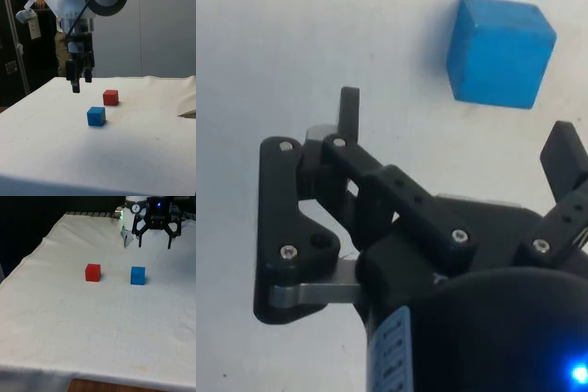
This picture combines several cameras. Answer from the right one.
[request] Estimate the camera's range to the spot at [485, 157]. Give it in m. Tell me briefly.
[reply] Seen from the camera, the spot at [485, 157] lies at a depth of 0.441 meters.
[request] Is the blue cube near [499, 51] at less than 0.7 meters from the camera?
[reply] yes
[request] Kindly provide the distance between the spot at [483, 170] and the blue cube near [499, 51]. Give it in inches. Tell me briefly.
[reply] The distance of the spot at [483, 170] from the blue cube near [499, 51] is about 5.3 inches.
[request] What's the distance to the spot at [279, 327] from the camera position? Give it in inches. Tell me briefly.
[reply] The range from the camera to the spot at [279, 327] is 21.8 inches.
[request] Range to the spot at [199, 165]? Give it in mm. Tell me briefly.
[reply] Looking through the camera, the spot at [199, 165] is about 433 millimeters away.
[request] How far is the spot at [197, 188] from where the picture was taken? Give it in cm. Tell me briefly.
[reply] The spot at [197, 188] appears at a camera distance of 44.6 centimeters.
